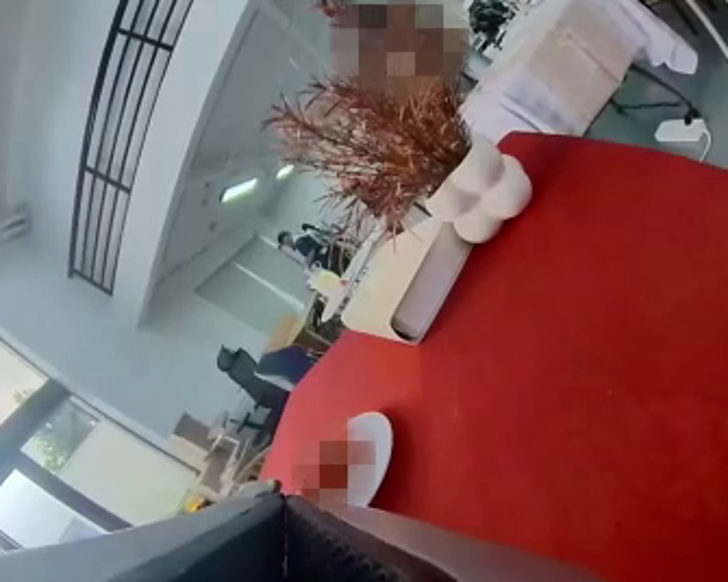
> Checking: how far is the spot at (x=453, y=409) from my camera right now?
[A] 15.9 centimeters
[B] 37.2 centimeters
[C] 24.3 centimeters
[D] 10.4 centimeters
C
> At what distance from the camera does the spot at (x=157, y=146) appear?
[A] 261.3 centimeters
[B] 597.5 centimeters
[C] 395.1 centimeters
A
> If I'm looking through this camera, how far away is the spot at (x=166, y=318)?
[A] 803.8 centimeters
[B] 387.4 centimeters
B
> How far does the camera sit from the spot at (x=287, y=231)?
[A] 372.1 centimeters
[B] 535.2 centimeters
B
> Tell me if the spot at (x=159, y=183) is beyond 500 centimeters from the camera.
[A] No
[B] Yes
A
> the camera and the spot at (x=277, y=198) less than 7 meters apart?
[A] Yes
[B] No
A
